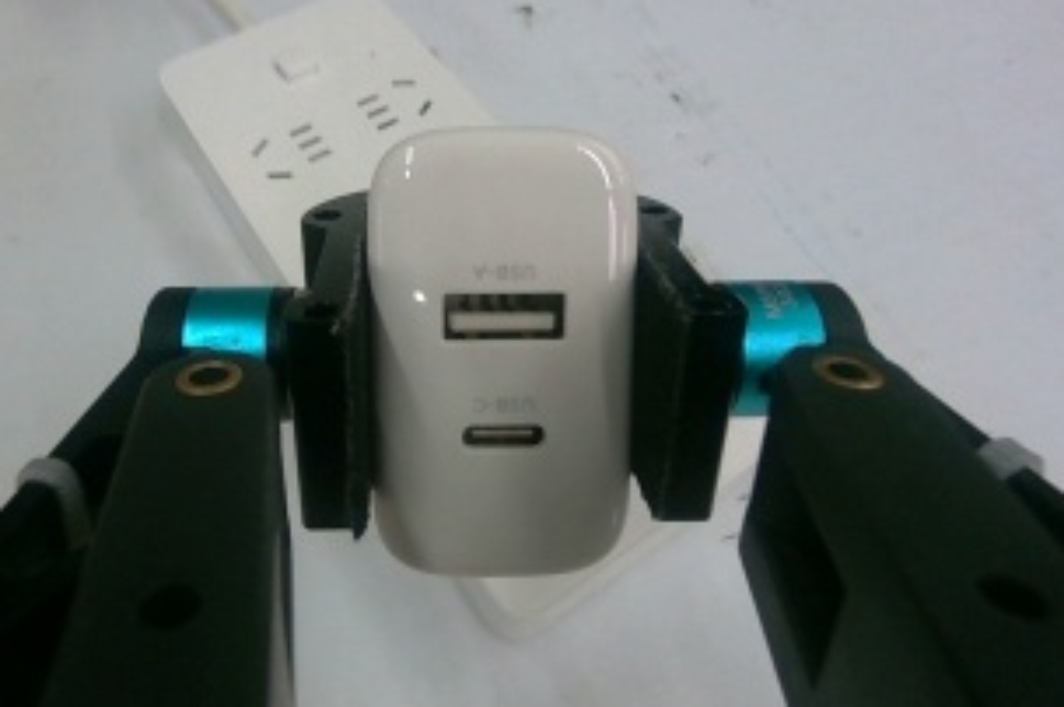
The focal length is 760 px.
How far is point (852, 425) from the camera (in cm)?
6.8
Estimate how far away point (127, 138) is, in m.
0.283
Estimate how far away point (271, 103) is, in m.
0.252
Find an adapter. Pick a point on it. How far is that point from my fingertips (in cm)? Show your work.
Where the fingertips would meet: pixel (483, 340), depth ≈ 11.2 cm
Adapter: pixel (502, 201), depth ≈ 9.5 cm
Forward = object depth − fingertip depth = 9.5 − 11.2 = -1.7 cm
Right of the fingertips ≈ 0.1 cm
Down from the fingertips ≈ -1.8 cm
Total distance = √(forward² + right² + down²) = √((-1.7)² + 0.1² + (-1.8)²) = 2.5 cm
